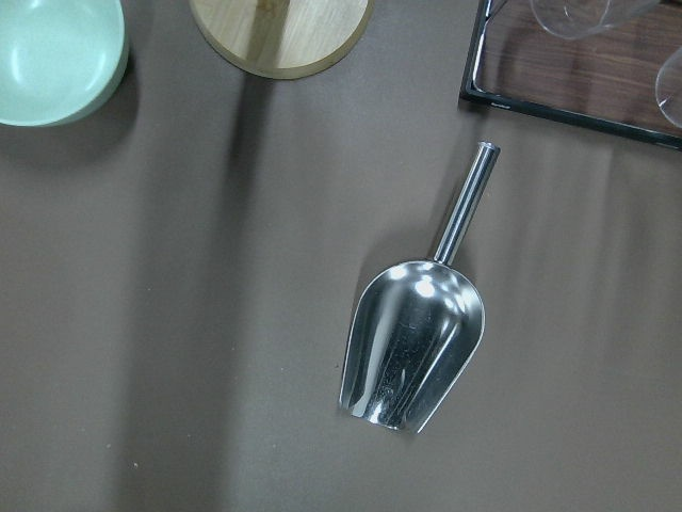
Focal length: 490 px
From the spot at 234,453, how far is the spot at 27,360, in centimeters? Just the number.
18.3
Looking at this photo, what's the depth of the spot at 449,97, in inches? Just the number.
16.1
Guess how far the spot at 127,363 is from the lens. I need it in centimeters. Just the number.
40.0
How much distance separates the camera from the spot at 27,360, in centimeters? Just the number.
39.5
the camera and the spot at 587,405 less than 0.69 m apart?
Yes
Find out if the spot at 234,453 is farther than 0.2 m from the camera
Yes
